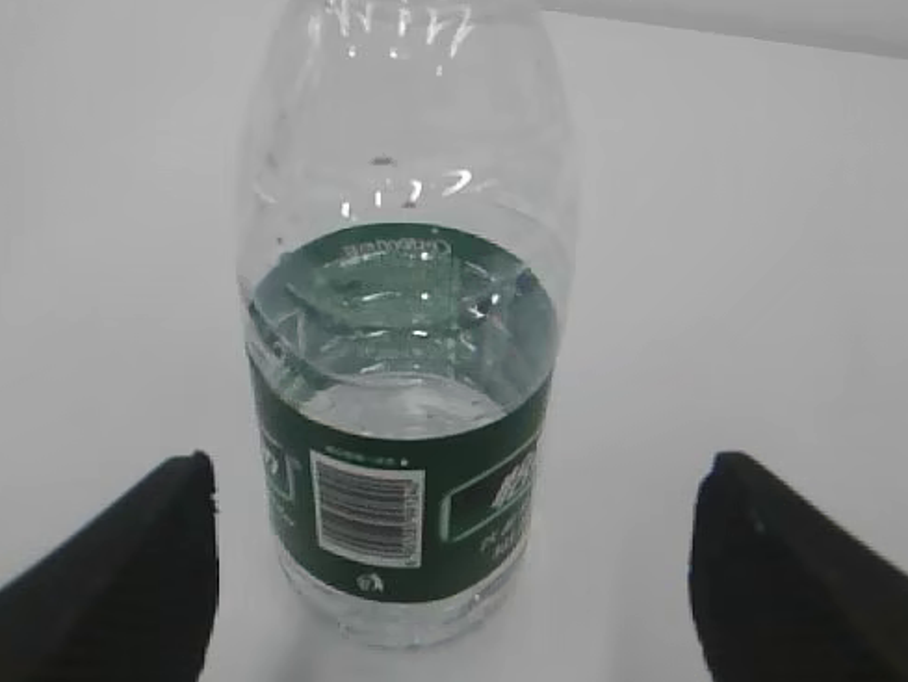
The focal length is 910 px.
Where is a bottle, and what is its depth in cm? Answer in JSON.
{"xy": [409, 183], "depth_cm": 33.7}
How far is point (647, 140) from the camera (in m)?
0.37
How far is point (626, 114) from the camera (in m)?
0.38
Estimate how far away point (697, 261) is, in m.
0.31
